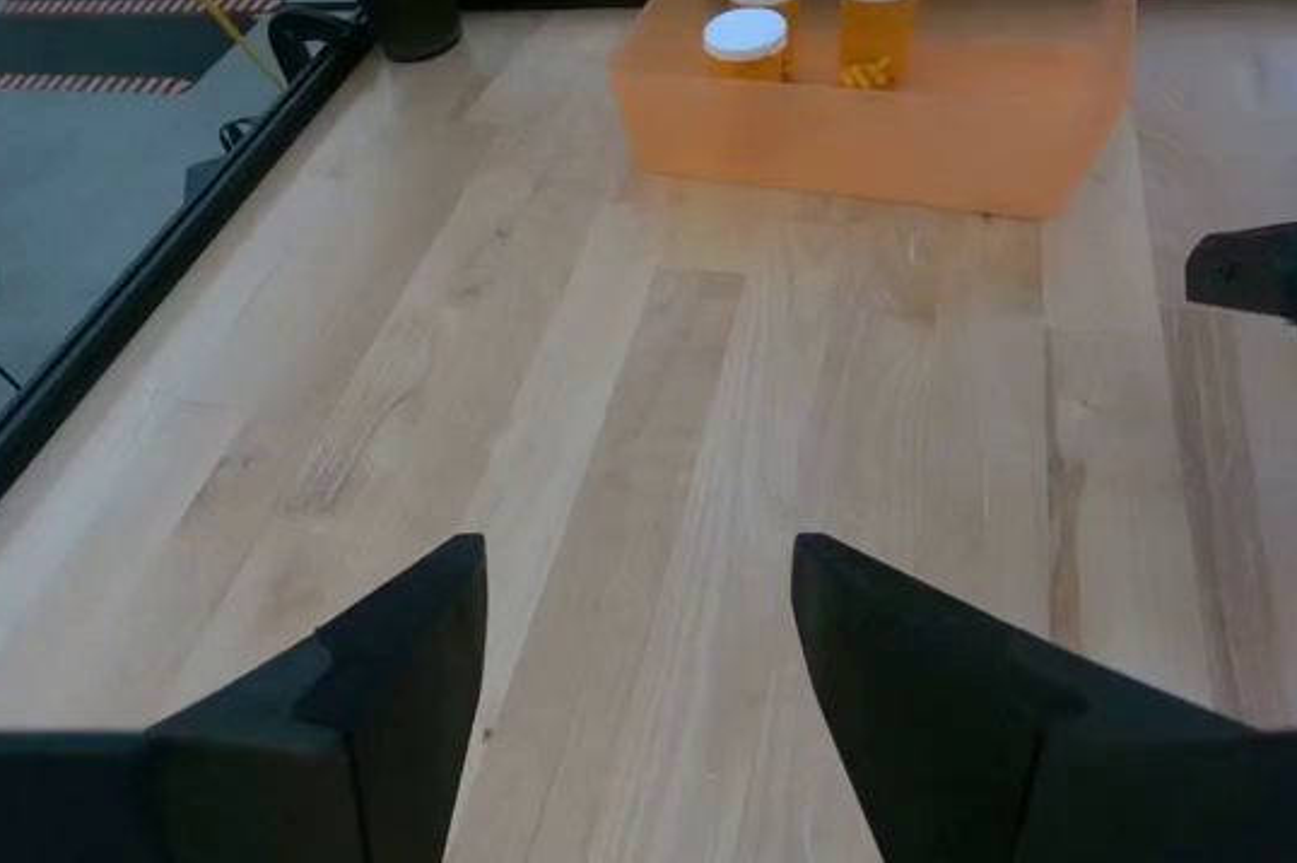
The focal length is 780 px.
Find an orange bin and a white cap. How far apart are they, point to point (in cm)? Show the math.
Orange bin: at (977, 141), depth ≈ 37.1 cm
White cap: at (746, 32), depth ≈ 42.2 cm
Difference in the image plane ≈ 12.6 cm
Depth difference = 42.2 − 37.1 = 5.1 cm
Distance = √(difference in the image plane² + depth difference²) = √(12.6² + 5.1²) = 13.6 cm
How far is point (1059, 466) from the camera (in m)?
0.314
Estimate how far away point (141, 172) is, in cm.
221.0
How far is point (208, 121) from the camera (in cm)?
231.2
